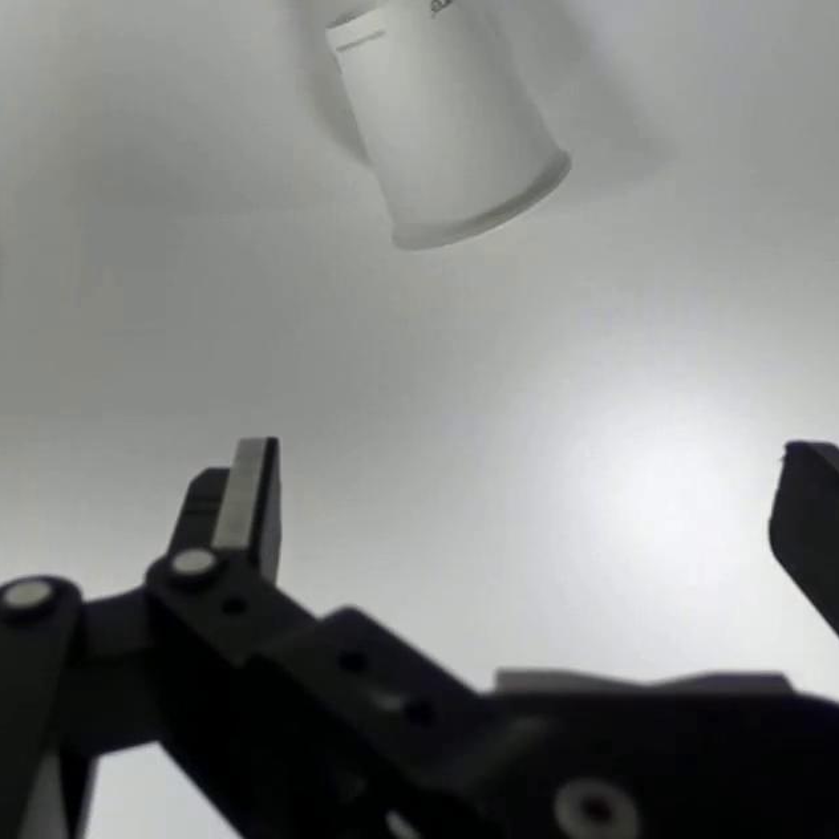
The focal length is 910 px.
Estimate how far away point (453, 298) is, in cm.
44.4
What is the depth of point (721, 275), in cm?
45.2
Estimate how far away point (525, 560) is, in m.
0.551
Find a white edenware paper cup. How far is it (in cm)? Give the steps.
Position in the image: (466, 157)
Endpoints: (379, 1), (495, 225)
Size in pixels = √((495 − 379)² + (225 − 1)²) = 252 px
Physical size ≈ 9.0 cm
Distance from the camera = focal length × physical size / size in pixels = 910 × 9.0 / 252 = 32.5 cm
